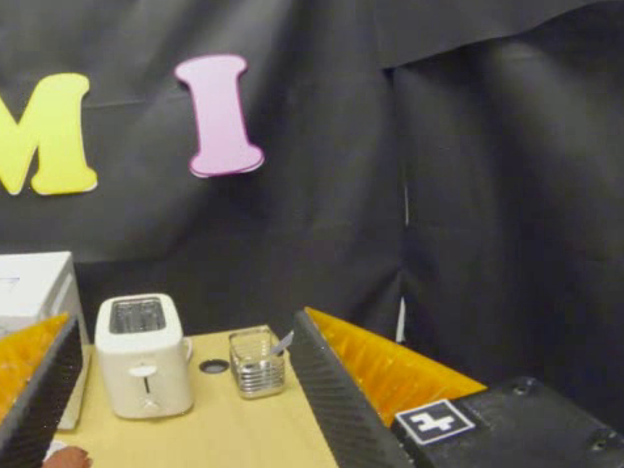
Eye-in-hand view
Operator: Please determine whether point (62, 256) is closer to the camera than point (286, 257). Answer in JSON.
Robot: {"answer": true}
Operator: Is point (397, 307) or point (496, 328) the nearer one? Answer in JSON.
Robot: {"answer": "point (496, 328)"}
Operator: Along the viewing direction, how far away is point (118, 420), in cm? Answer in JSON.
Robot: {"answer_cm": 56.2}
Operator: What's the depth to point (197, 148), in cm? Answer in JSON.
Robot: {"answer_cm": 90.0}
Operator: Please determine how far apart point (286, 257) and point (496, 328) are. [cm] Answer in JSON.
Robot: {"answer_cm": 53.7}
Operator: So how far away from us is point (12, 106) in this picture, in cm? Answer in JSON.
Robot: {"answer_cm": 72.7}
